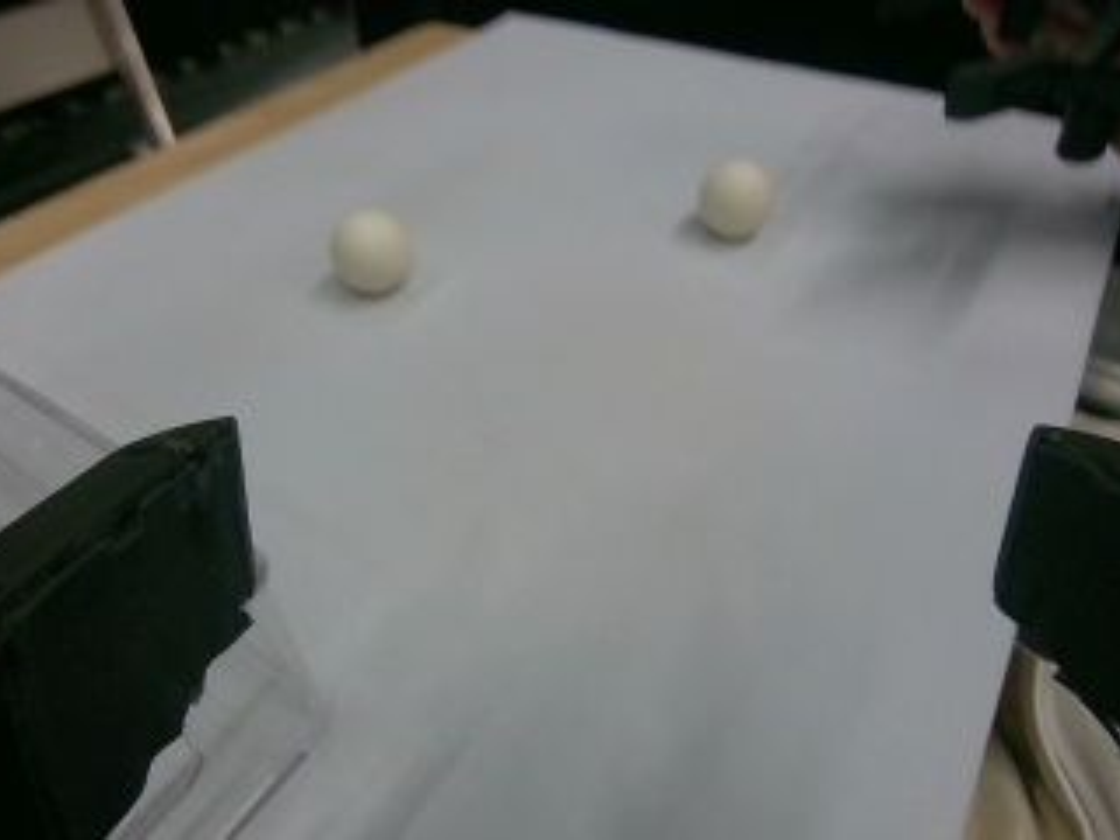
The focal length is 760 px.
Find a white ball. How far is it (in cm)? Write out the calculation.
Pixel: (369, 239)
Opposite edges: (343, 224), (402, 283)
Size in pixels = √((402 - 343)² + (283 - 224)²) = 83 px
Physical size ≈ 3.9 cm
Distance from the camera = focal length · physical size / size in pixels = 760 · 3.9 / 83 = 35.7 cm
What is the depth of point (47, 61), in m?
1.60
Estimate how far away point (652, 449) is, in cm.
31.0
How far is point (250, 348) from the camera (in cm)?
36.1
